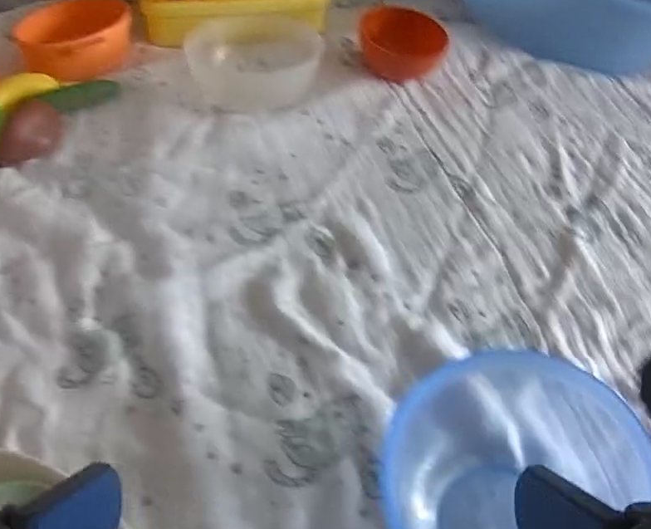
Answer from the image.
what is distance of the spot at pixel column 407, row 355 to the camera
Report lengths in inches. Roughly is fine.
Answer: It's 11in away.
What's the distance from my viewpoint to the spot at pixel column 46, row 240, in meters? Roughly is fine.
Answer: I'd estimate 0.31m.
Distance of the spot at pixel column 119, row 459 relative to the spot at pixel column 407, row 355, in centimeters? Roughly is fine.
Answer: Looks like 13cm.
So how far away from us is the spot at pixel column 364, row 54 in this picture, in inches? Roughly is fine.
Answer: That's 16in.
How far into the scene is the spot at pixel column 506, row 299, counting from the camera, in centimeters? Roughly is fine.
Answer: Somewhere near 30cm.
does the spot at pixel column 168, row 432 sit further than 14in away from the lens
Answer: No.
